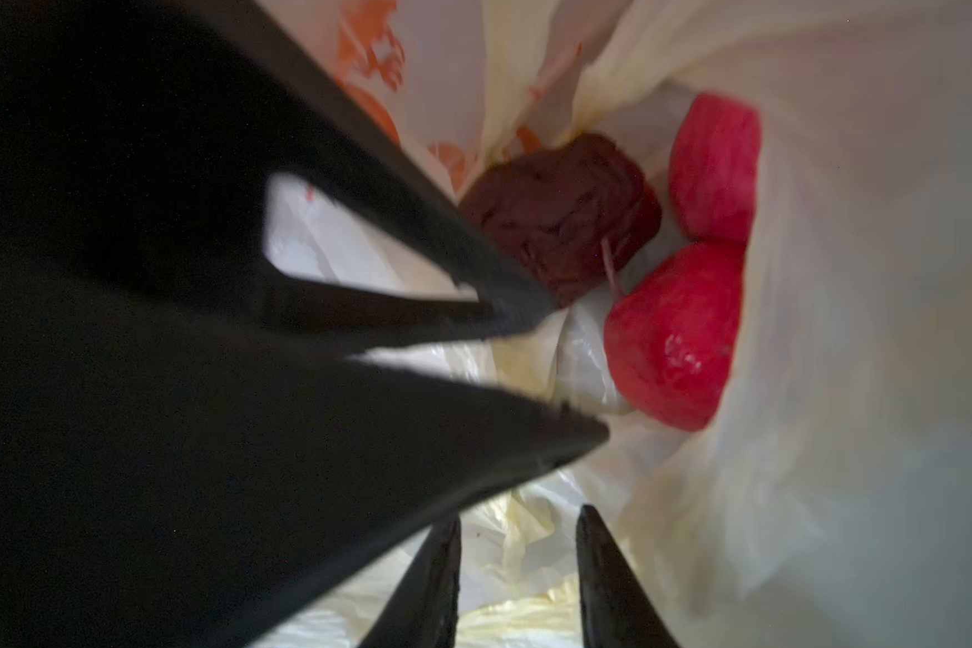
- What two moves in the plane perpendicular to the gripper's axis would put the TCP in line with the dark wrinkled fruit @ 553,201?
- To line the gripper up with the dark wrinkled fruit @ 553,201 in its own frame, it should move 1.2 cm to the right and 6.0 cm up.
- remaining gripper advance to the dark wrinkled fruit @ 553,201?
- In the pointing direction, the distance still to close between the jaws and the dark wrinkled fruit @ 553,201 is 8.5 cm.
